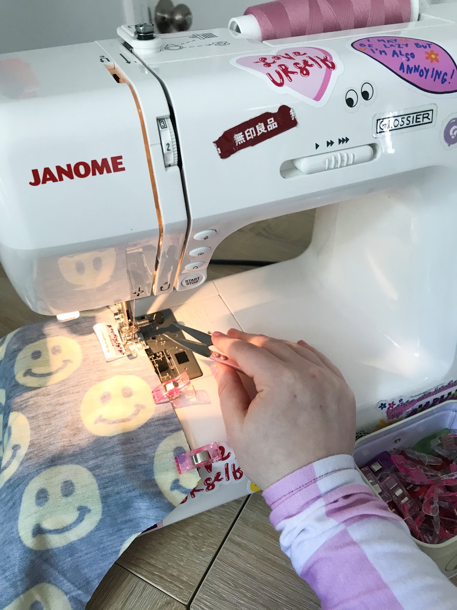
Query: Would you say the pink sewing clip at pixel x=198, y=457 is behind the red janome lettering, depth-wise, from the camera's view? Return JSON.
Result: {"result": true}
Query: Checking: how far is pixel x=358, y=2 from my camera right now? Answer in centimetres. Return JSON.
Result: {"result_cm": 42.7}
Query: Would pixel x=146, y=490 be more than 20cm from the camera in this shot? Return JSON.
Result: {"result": true}
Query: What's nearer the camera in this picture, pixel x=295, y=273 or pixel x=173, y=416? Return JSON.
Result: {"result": "pixel x=173, y=416"}
